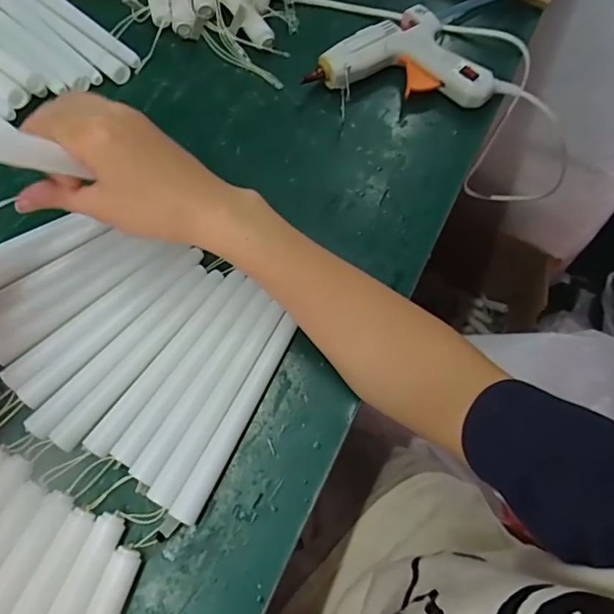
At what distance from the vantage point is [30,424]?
314 millimetres

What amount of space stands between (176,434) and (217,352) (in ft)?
0.191

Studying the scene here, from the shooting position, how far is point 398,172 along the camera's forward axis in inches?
15.64

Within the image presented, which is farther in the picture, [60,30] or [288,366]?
[60,30]

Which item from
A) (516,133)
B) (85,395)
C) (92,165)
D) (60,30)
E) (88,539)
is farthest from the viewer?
(516,133)

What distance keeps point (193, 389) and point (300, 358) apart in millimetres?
73

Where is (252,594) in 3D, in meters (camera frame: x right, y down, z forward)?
(-0.032, 0.167, 0.297)

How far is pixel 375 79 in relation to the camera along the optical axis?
0.426 m

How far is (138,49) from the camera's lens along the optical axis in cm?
42.6

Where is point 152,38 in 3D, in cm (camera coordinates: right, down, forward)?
(-13.5, -23.5, 43.3)

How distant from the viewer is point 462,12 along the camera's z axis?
0.481 metres

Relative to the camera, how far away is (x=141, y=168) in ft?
0.864

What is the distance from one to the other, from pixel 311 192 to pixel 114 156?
172mm

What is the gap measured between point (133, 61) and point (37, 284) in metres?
0.210

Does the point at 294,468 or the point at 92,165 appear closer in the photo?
the point at 92,165

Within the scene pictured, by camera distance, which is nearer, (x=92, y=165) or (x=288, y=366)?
(x=92, y=165)

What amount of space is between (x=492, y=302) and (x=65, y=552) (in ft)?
3.168

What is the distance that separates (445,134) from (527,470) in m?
0.267

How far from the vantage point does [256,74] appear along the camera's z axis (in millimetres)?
431

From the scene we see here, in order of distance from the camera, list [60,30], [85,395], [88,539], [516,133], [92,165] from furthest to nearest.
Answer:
[516,133], [60,30], [85,395], [88,539], [92,165]

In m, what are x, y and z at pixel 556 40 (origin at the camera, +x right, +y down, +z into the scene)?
(0.297, -0.318, 0.602)

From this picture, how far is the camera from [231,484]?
0.317m

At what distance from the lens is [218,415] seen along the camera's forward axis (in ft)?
1.061
